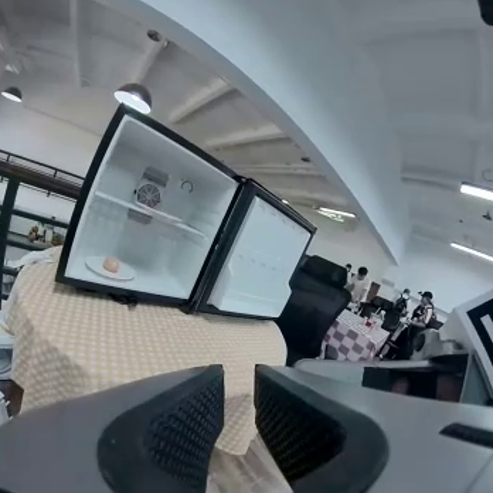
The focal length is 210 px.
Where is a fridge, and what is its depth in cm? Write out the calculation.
Location: (216, 255)
Opposite edges: (161, 302), (216, 161)
Size in pixels = √((216 - 161)² + (302 - 161)²) = 151 px
True size ≈ 46.5 cm
Distance = focal length · true size / size in pixels = 210 · 46.5 / 151 = 64.7 cm
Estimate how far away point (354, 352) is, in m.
1.405
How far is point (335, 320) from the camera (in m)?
1.577
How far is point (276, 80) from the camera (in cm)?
144.6
